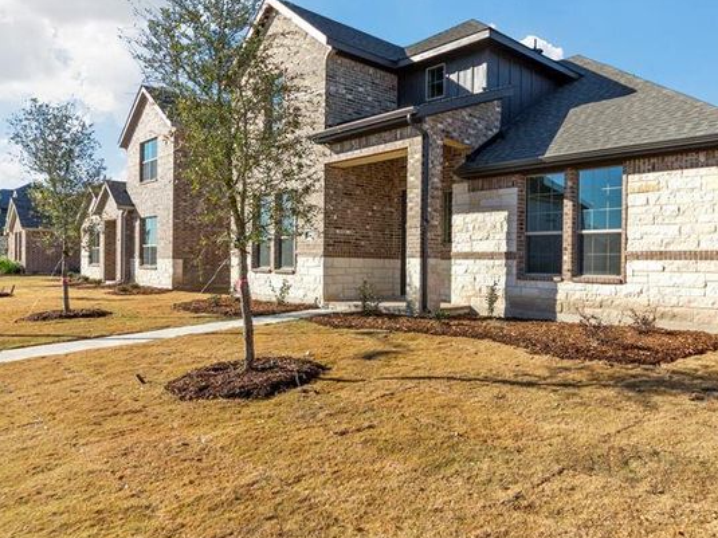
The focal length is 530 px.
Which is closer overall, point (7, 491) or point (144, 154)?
point (7, 491)

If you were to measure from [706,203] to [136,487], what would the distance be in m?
9.71

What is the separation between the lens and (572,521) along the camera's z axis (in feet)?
10.1

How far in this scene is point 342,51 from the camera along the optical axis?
1528 cm

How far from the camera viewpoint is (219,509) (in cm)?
368

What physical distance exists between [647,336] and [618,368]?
2.65m

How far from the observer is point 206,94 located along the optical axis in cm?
695

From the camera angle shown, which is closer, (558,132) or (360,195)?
(558,132)

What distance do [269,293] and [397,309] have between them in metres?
5.41

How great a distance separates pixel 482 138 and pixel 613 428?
1018cm

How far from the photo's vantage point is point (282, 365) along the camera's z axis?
733cm

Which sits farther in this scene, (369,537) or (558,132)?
(558,132)

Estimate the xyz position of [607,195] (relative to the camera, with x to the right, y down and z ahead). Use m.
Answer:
(5.31, -1.59, 10.50)

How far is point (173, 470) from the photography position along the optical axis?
4398mm

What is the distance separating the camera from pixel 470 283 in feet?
42.8

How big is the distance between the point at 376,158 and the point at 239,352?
6.99 m

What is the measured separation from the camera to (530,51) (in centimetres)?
1446

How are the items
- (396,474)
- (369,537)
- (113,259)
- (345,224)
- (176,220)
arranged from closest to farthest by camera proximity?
(369,537) → (396,474) → (345,224) → (176,220) → (113,259)

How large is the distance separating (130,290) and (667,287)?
20.2 metres

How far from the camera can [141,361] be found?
8.55 m

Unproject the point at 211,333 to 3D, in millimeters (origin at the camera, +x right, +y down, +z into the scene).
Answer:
(-2782, 1257, 11036)

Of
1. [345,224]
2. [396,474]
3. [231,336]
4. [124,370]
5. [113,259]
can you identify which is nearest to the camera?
[396,474]

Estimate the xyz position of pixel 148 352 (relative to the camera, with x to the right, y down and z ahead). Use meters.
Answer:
(-3.30, 1.34, 9.28)
